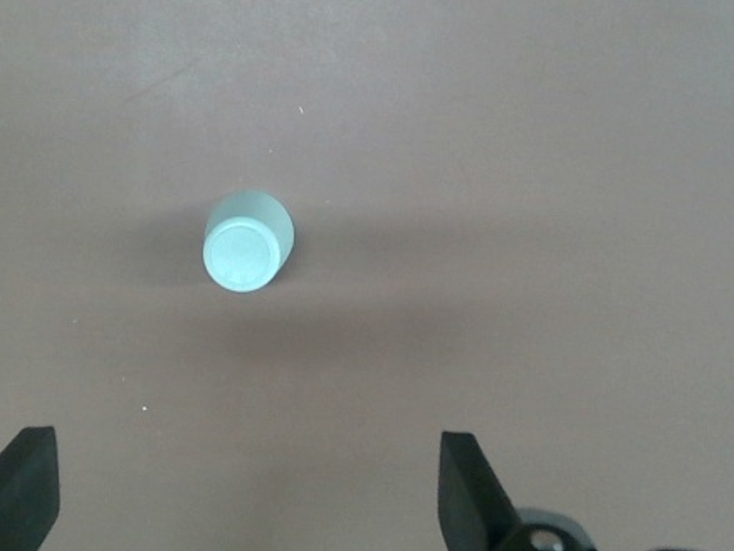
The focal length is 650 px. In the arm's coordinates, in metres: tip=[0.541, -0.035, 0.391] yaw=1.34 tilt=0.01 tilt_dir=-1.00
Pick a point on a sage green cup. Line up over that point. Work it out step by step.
Sage green cup: pixel (247, 242)
Where the gripper would land: (283, 234)
Offset right in the image ≈ -0.025 m
Offset up in the image ≈ -0.002 m
Image right, in the arm's axes = (cos(yaw), sin(yaw)) = (cos(1.34), sin(1.34)) = (0.229, 0.973)
Image up, in the arm's axes = (-sin(yaw), cos(yaw)) = (-0.973, 0.229)
Move = offset right * image right + offset up * image up = -0.025 * (0.229, 0.973) + (-0.002) * (-0.973, 0.229) = (-0.004, -0.025) m
New position = tip + move = (0.541, -0.035) + (-0.004, -0.025) = (0.537, -0.060) m
Length of the move = sqrt((-0.004)^2 + (-0.025)^2) = 0.025 m
Lined up before the move (within 0.02 m)? 0.025 >= 0.02, so no
